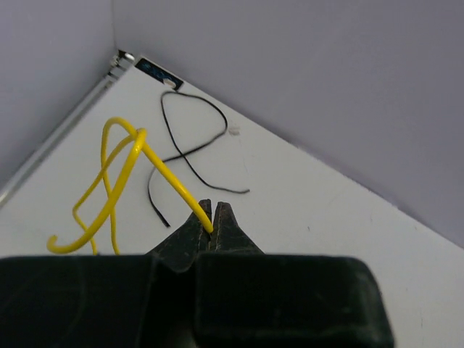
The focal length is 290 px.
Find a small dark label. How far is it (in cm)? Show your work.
Position in the image: (147, 67)
Edge pixels: (138, 61), (180, 86)
Size in pixels = √((180 - 138)² + (86 - 61)²) = 49 px
True size ≈ 10.9 cm
Depth = focal length · true size / size in pixels = 290 · 10.9 / 49 = 64.5 cm
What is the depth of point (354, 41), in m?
0.43
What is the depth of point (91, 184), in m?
0.51
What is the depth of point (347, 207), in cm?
65.9
